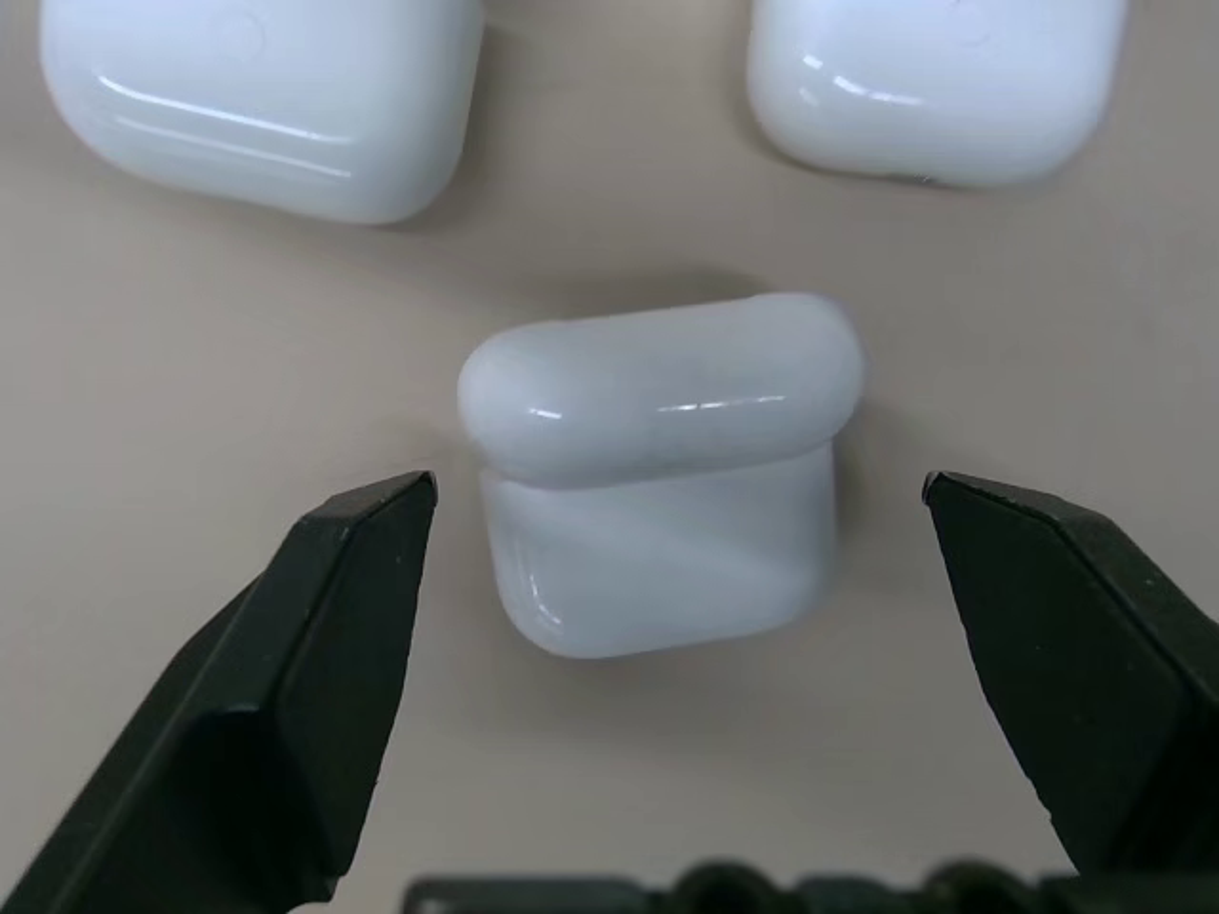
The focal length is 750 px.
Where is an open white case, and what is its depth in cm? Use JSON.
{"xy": [656, 484], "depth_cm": 10.0}
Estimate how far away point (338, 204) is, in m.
0.09
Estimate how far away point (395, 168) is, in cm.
9.2
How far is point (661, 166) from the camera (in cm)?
10.8
